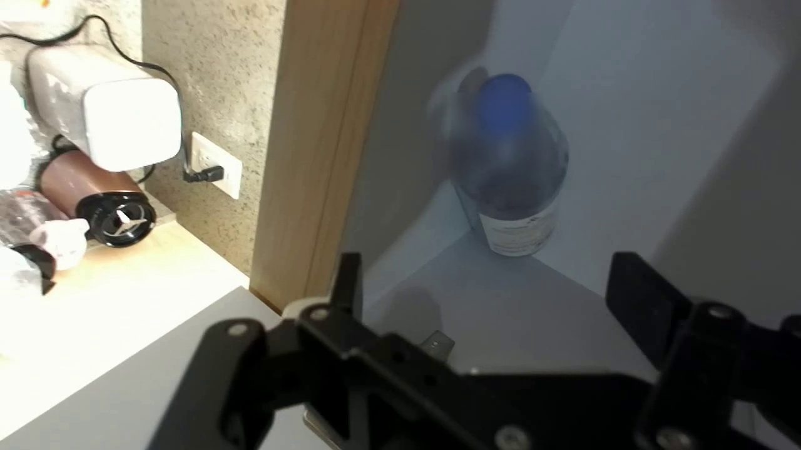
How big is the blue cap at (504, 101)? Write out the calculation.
Real span ≈ 3.3 cm
Endpoints: (500, 74), (509, 133)
Apparent span = √((509 - 500)² + (133 - 74)²) = 60 px
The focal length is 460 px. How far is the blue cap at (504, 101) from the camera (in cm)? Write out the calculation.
Distance from the camera = focal length · real span / apparent span = 460 · 3.3 / 60 = 25.3 cm
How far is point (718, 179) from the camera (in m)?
0.391
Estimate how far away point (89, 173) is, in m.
0.722
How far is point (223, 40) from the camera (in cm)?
66.8
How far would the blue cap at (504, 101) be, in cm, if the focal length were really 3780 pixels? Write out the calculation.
Distance from the camera = focal length · real span / apparent span = 3780 · 3.3 / 60 = 207.9 cm
